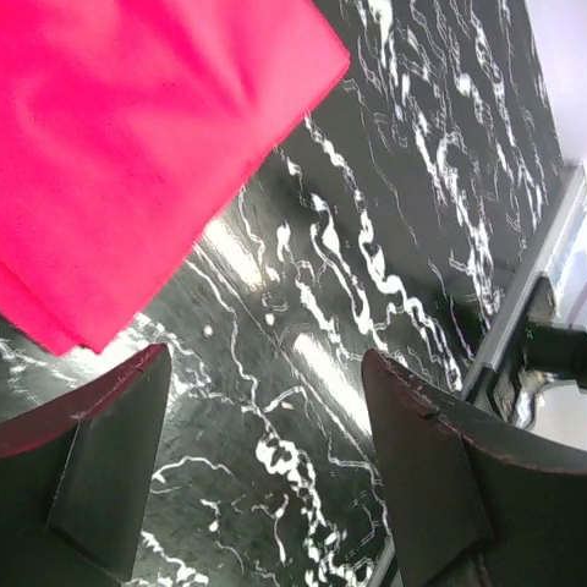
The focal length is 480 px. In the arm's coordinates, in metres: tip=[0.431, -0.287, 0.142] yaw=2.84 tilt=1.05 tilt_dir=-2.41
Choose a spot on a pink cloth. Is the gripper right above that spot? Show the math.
Pink cloth: pixel (65, 140)
Spot straight below the gripper: (113, 329)
Gap right in the picture ≈ -0.028 m
Gap up in the picture ≈ 0.083 m
Picture right, in the arm's axes = (cos(yaw), sin(yaw)) = (cos(2.84), sin(2.84)) = (-0.955, 0.297)
Picture up, in the arm's axes = (-sin(yaw), cos(yaw)) = (-0.297, -0.955)
Move = gap right * picture right + gap up * picture up = -0.028 * (-0.955, 0.297) + 0.083 * (-0.297, -0.955) = (0.002, -0.088) m
Goal = tip + move = (0.431, -0.287) + (0.002, -0.088) = (0.433, -0.375) m
Length of the move = sqrt(0.002^2 + (-0.088)^2) = 0.088 m
Lined up (within 0.02 m)? 0.088 >= 0.02, so no
